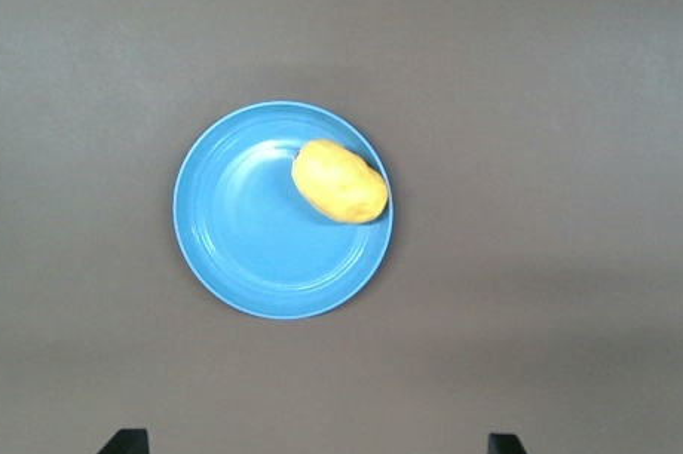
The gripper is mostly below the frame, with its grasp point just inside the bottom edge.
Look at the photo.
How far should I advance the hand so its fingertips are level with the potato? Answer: Moving straight along its axis, the tool tip reaches the level of the potato after 33.2 centimeters.
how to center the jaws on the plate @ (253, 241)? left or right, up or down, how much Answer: The alignment correction needed for the plate in the end effector's frame is 8.8 centimeters to the left and 1.0 centimeters up.
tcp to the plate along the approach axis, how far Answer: Along the tool axis, the plate sits beyond the tool tip by 38.4 centimeters.
